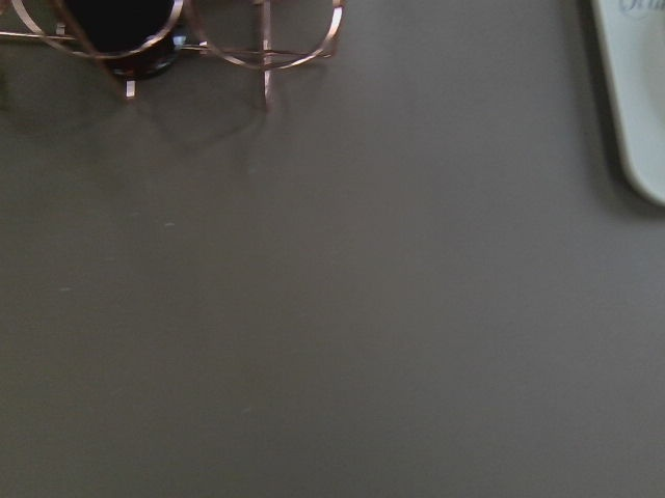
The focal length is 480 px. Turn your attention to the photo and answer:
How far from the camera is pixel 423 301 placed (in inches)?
12.64

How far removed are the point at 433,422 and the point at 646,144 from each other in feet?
0.879

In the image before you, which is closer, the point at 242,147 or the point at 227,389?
the point at 227,389

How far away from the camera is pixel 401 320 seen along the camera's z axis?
0.316 meters

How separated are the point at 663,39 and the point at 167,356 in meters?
0.451

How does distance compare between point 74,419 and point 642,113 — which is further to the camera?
point 642,113

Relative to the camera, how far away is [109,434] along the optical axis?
0.278 meters

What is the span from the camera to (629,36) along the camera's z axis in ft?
1.265

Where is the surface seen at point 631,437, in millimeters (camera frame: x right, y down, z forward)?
(209, 130, 337)

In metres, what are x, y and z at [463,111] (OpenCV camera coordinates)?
(0.094, -0.101, 0.347)

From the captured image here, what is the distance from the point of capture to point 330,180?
322 millimetres

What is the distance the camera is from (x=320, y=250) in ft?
1.040

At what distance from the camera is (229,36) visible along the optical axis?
1.071 ft

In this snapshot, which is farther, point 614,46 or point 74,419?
point 614,46

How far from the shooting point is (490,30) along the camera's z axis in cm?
36.3

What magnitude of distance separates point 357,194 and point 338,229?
0.030 meters

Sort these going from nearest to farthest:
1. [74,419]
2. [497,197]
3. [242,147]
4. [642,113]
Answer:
[74,419] < [242,147] < [497,197] < [642,113]

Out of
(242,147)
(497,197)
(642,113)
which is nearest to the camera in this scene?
(242,147)

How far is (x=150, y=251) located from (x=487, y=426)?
0.244 m

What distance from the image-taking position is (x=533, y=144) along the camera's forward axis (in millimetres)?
357

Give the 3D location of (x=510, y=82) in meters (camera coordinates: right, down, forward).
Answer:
(0.133, -0.127, 0.361)

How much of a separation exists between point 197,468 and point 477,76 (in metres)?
0.323

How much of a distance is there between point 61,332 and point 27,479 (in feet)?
0.263
